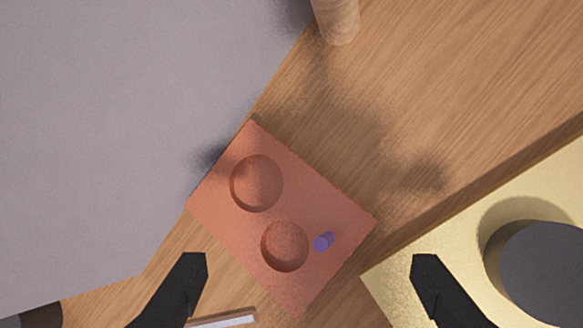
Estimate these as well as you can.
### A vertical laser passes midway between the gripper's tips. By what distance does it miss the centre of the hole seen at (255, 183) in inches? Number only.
2.5

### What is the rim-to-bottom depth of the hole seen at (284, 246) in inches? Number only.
0.4

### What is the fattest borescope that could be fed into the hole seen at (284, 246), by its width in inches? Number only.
1.3

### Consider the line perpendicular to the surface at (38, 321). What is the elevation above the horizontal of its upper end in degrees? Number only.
0

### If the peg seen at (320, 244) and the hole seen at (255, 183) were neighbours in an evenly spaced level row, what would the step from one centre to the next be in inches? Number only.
2.4

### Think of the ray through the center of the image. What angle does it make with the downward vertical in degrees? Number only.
17

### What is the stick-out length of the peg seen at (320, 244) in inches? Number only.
1.2

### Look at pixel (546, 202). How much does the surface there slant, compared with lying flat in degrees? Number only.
0

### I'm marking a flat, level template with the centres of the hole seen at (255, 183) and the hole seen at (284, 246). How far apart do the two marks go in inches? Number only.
1.8

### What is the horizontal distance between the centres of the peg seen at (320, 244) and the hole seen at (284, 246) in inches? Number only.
1.2

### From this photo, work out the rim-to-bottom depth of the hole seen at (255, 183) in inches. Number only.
0.3

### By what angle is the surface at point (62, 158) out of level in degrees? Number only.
90

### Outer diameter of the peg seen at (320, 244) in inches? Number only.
0.3

